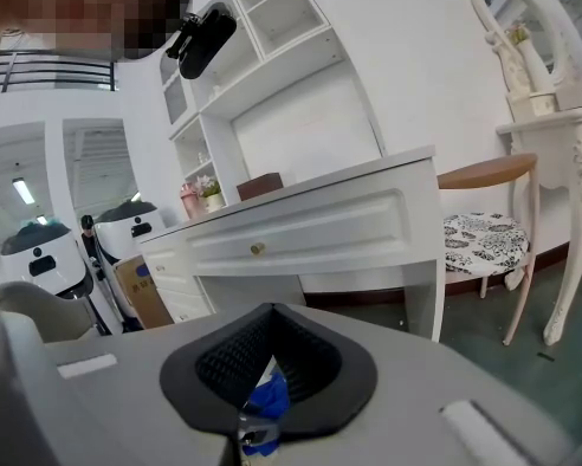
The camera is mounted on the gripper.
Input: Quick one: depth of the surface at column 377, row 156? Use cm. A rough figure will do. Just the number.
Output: 69
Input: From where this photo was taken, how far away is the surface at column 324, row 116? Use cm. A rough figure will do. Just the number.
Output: 73
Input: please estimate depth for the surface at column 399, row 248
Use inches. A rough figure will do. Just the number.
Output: 10
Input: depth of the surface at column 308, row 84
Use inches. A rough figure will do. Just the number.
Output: 27
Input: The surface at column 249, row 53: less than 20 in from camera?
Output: No
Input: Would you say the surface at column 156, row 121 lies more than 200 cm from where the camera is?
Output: No
